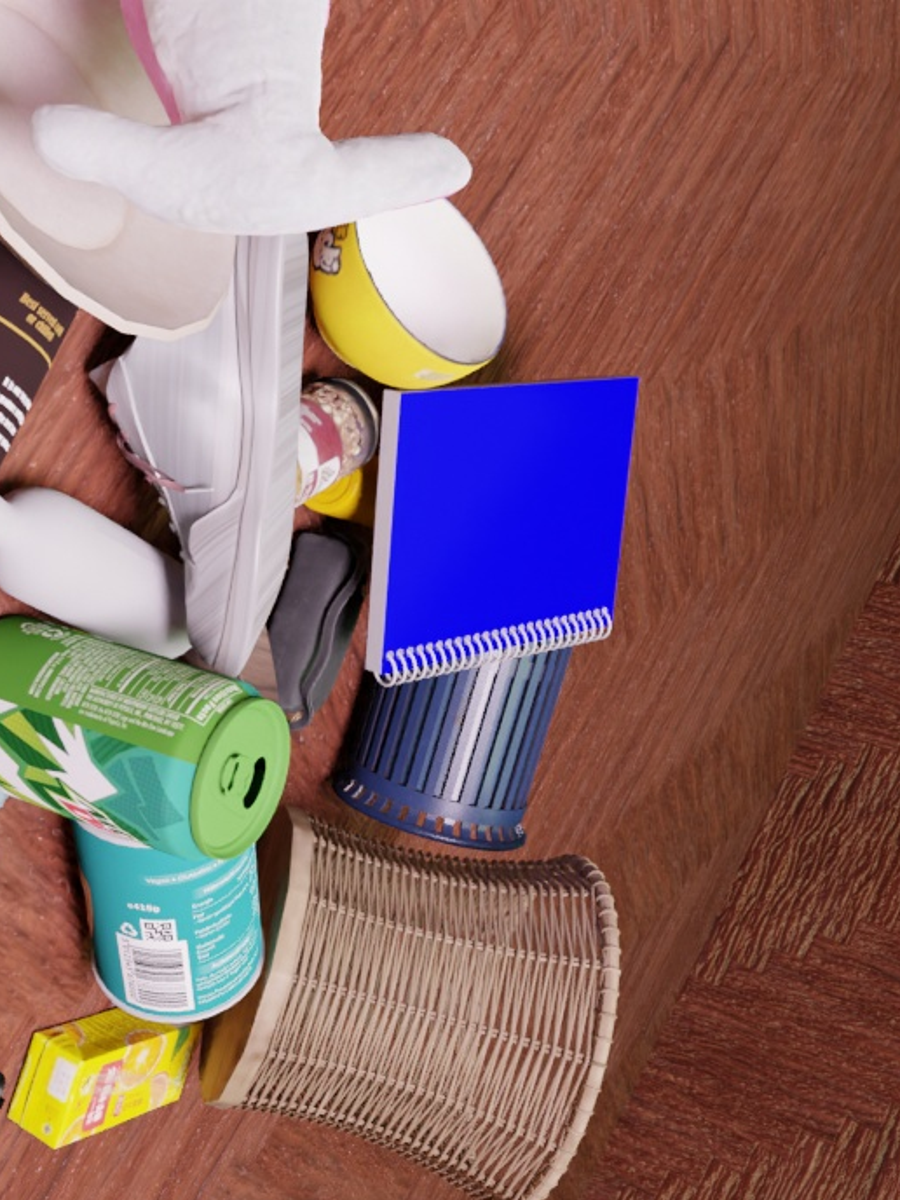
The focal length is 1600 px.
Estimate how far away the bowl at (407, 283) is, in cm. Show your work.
Endpoints: (309, 294), (505, 295)
Actual span: about 10.7 cm
Span in the image = sqrt((505 - 309)^2 + (295 - 294)^2) = 196 px
Depth = focal length * actual span / span in the image = 1600 * 10.7 / 196 = 87.3 cm
